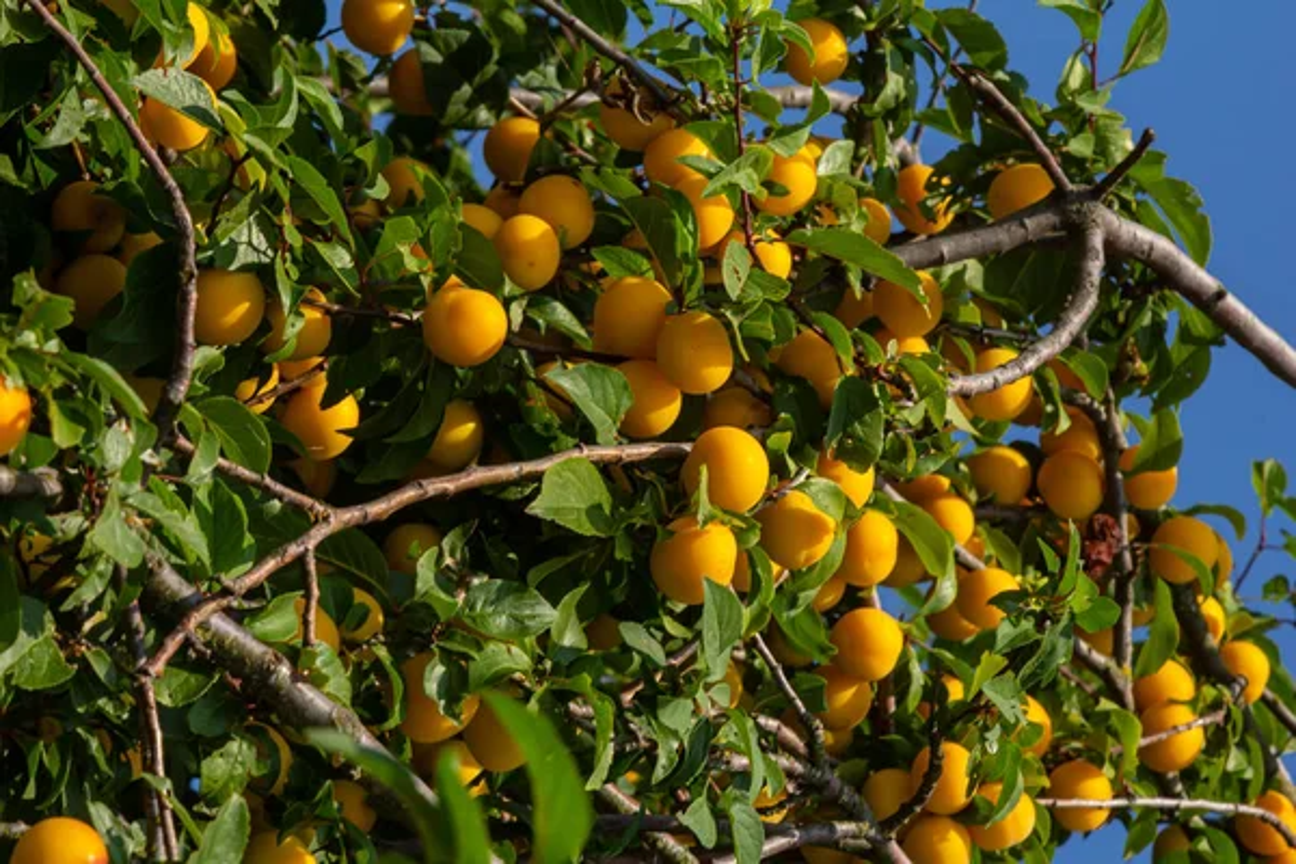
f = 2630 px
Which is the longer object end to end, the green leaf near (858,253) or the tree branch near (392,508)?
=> The tree branch.
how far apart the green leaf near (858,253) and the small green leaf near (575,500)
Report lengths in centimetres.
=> 14.7 centimeters.
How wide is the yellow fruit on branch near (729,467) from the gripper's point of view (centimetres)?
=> 2.8 centimeters.
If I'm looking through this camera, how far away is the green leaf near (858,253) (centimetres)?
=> 91.7 centimeters.
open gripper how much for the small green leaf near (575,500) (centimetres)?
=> 2.8 centimeters.
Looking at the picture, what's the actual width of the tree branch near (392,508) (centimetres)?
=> 0.6 centimeters.
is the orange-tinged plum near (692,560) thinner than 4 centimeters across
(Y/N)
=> Y.
